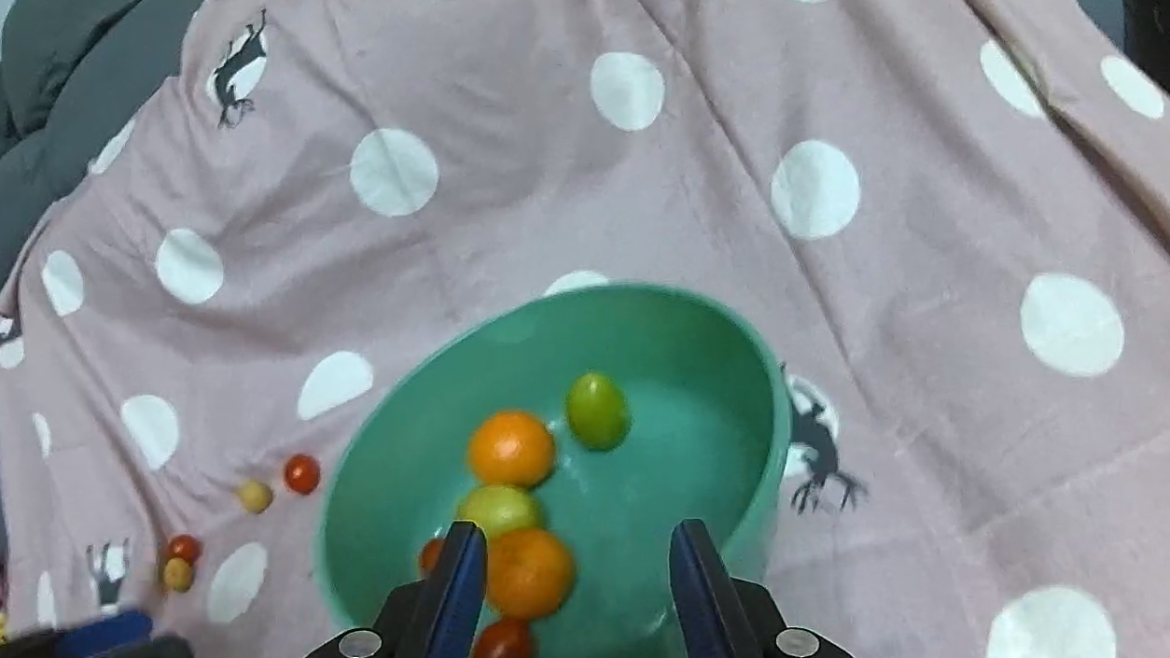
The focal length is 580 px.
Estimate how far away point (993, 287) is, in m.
0.270
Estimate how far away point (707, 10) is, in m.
0.361
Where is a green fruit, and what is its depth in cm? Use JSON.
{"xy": [598, 414], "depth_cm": 29.2}
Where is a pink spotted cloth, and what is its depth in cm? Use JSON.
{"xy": [811, 86], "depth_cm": 34.2}
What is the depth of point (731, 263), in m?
0.387
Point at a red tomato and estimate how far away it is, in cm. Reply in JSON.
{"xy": [505, 646], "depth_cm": 21.8}
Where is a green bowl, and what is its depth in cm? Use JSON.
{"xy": [703, 385], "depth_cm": 28.0}
